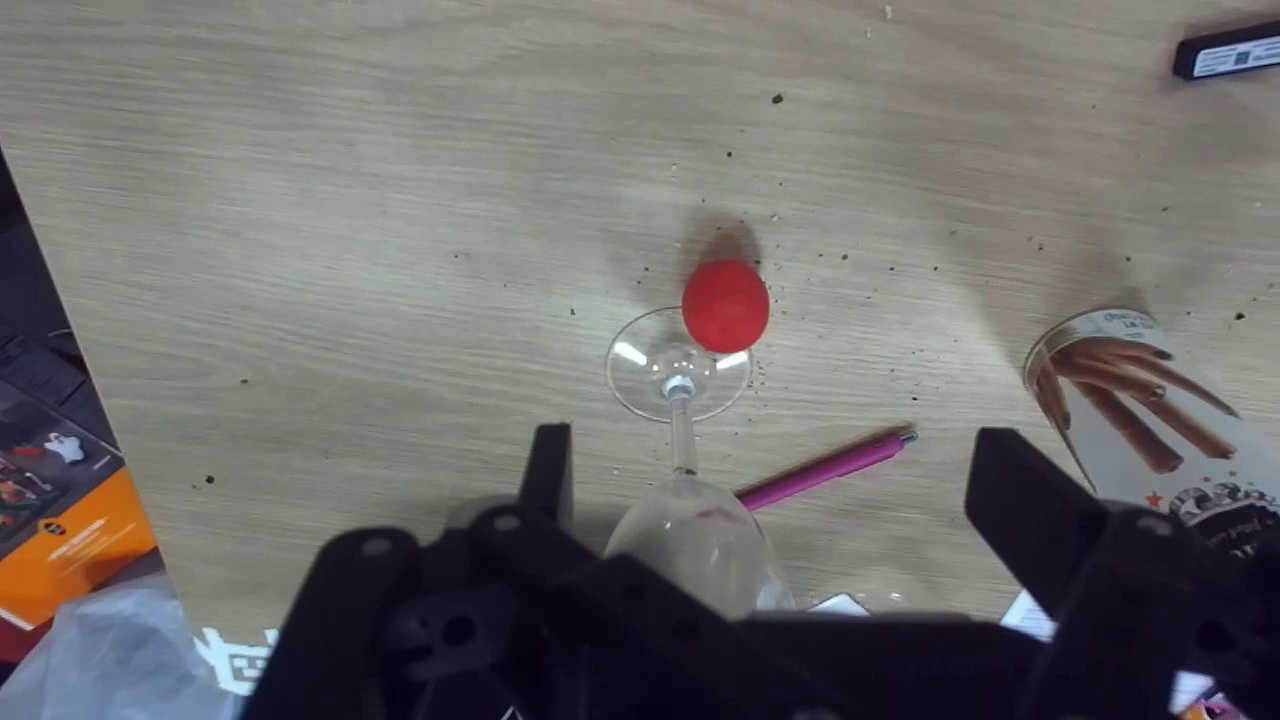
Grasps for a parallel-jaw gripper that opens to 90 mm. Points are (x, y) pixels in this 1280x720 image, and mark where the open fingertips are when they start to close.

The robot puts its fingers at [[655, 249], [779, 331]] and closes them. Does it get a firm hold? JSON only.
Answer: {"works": true}

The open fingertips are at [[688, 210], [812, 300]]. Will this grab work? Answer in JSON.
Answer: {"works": false, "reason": "slips"}

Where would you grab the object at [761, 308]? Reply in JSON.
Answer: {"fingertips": [[660, 300], [786, 280]]}

